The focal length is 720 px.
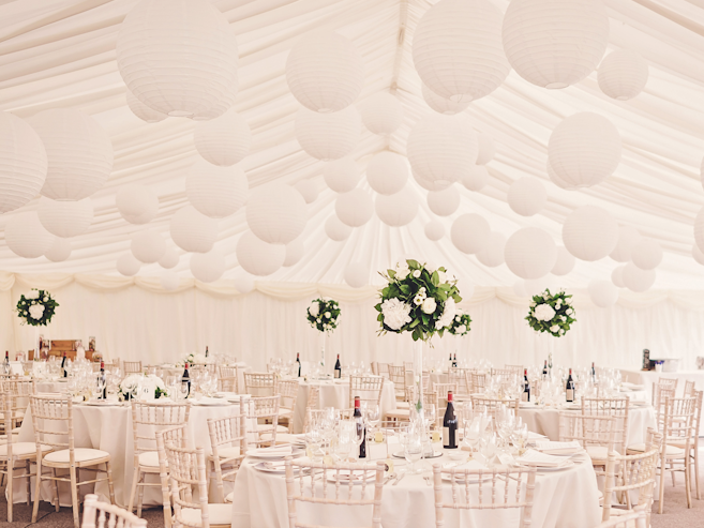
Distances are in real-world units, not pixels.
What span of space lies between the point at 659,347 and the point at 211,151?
1142 cm

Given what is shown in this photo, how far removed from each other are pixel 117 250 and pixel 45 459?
5666 mm

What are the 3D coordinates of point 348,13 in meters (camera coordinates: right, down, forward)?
(-0.02, -2.29, 6.58)

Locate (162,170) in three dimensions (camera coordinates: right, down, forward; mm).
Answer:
(-2024, -1001, 7908)

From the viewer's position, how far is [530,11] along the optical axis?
286cm

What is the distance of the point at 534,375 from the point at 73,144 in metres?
9.01

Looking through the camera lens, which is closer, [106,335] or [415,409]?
[415,409]

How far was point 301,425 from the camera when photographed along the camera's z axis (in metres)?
9.75

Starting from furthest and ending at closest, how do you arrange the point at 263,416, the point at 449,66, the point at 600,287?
the point at 600,287, the point at 263,416, the point at 449,66

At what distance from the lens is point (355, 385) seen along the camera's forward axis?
951 centimetres

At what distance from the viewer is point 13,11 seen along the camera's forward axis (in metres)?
4.15

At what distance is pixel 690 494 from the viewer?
6864 millimetres

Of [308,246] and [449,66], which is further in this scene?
[308,246]

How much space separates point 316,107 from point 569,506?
8.55ft

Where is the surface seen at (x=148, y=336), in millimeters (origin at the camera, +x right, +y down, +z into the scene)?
(-4098, 1480, 14908)

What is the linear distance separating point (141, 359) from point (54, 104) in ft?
31.8

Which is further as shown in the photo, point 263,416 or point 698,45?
point 263,416

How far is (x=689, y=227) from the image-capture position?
27.8ft

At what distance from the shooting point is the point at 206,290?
14.9 metres

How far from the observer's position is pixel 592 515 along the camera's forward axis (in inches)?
153

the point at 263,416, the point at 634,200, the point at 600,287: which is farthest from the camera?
the point at 600,287

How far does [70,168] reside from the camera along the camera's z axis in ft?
12.4

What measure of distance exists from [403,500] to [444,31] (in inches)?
89.3
